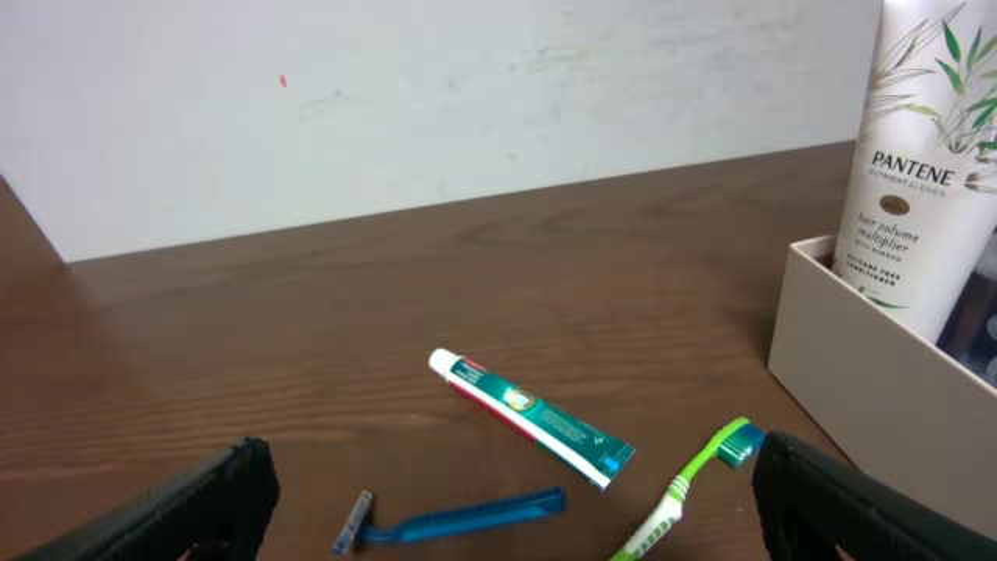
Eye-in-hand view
If someone pokes the left side of the toothpaste tube seen at (597,454) from the camera's perspective, does it slide farther or closer with respect to the white Pantene bottle seen at (919,220)?
Closer.
Would a small rightward step of the gripper, as seen by the wrist camera, shrink its side-to-side gap to the white Pantene bottle seen at (919,220)?
Yes.
